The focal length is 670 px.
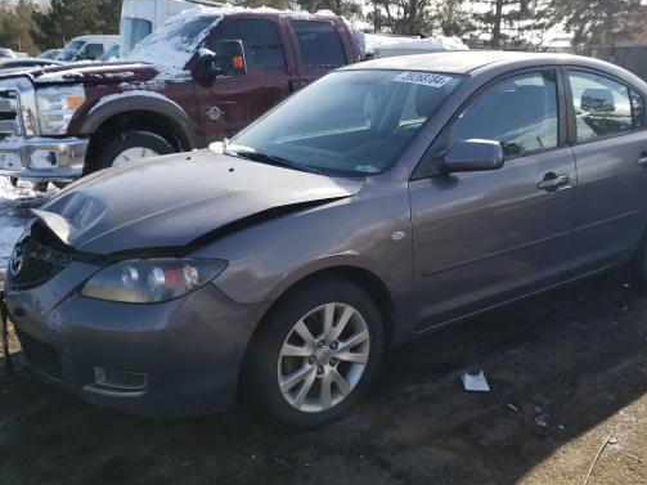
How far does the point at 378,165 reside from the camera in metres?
3.36

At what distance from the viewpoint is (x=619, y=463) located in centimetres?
288

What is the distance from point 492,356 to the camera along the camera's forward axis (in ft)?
12.8

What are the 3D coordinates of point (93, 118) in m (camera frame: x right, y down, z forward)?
(-2.18, -1.17, 6.41)

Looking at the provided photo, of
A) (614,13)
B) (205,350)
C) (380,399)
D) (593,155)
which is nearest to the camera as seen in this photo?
(205,350)

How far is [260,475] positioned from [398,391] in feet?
3.21

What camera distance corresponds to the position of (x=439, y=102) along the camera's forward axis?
139 inches

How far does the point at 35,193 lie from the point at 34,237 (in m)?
5.26

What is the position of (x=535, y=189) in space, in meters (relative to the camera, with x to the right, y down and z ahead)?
(1.21, -0.30, 3.75)

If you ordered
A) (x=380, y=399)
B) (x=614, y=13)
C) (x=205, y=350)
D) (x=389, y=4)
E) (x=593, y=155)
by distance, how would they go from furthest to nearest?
1. (x=614, y=13)
2. (x=389, y=4)
3. (x=593, y=155)
4. (x=380, y=399)
5. (x=205, y=350)

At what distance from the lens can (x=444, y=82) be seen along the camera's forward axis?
366 centimetres

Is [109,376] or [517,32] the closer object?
[109,376]

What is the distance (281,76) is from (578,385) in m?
4.94

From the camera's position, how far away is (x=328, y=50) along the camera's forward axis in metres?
7.74

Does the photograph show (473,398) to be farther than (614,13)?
No

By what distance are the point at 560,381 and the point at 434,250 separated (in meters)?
1.06

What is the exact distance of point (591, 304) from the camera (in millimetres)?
4691

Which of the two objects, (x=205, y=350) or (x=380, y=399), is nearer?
(x=205, y=350)

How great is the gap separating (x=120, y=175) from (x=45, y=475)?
60.7 inches

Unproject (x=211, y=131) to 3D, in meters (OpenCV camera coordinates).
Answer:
(-1.17, -1.16, 7.02)

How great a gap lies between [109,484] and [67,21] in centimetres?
4178

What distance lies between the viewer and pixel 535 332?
423 centimetres

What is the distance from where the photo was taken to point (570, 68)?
414 centimetres
